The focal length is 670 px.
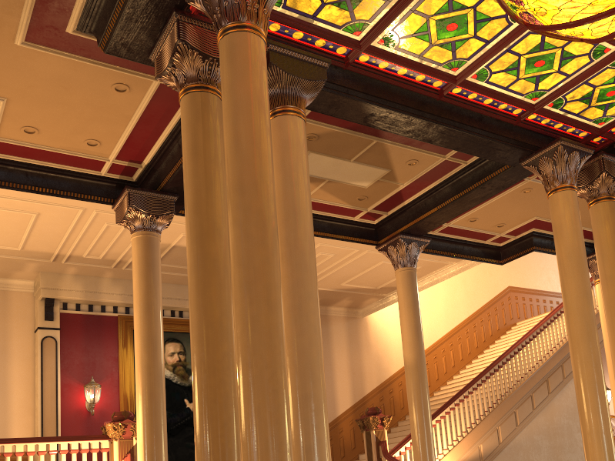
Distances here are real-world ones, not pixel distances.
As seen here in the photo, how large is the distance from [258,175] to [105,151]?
4.20 m

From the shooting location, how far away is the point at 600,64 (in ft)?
24.6

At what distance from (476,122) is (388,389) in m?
9.49

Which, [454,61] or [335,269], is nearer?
[454,61]

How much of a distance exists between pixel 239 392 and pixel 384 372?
1233cm

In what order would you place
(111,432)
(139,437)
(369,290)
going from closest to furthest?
(139,437) → (111,432) → (369,290)

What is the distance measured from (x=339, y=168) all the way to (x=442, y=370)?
9607 millimetres

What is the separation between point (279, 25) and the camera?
6690 mm

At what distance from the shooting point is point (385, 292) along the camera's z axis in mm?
15393

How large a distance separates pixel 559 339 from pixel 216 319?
476 inches

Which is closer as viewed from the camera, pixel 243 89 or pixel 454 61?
pixel 243 89

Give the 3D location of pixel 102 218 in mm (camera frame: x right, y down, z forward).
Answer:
(-3082, -134, 10623)

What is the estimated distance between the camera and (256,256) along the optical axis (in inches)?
186

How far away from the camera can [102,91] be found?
7501 millimetres

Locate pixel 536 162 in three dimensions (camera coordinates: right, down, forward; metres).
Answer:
(2.88, -0.85, 8.65)

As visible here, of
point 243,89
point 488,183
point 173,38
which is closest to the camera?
point 243,89

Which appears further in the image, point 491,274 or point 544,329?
point 491,274

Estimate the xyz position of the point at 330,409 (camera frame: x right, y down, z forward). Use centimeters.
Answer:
(56, 410, 1515)

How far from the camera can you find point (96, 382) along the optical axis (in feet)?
40.4

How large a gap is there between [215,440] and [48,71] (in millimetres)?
4187

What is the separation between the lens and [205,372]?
5.13 metres

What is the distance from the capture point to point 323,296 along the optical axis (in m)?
15.3

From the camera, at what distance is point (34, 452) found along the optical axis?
8355mm
